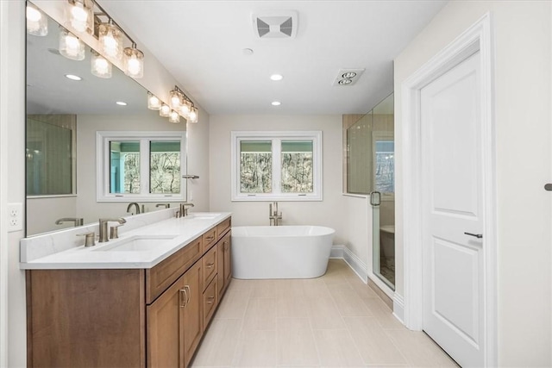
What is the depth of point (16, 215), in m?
1.21
